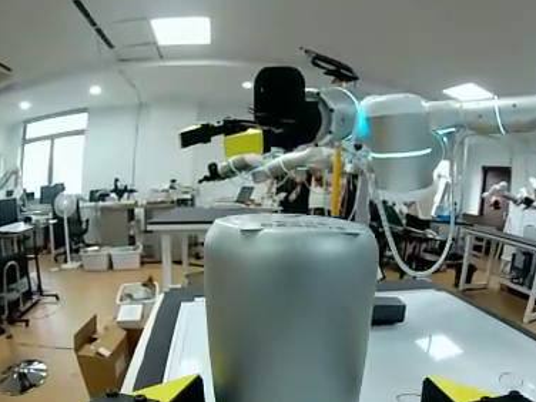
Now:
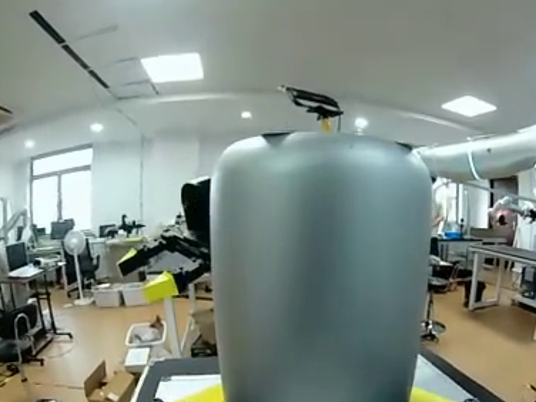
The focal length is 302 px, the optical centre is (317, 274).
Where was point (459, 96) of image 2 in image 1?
[462, 82]
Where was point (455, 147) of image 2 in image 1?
[481, 103]
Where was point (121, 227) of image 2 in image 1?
[113, 190]
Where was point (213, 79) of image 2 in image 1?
[220, 45]
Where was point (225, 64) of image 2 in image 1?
[237, 32]
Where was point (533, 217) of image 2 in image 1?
[527, 204]
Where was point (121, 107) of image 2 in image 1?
[123, 69]
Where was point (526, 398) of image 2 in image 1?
hidden
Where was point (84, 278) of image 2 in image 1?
[72, 242]
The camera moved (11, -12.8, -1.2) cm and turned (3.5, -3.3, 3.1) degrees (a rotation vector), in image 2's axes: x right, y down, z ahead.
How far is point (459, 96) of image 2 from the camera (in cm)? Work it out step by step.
Same point in image 1: (462, 82)
Lens distortion: too large to triangulate
Depth ~ 305.6 cm
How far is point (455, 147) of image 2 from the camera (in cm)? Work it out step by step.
Same point in image 1: (481, 103)
Lens distortion: too large to triangulate
Depth ~ 60.4 cm
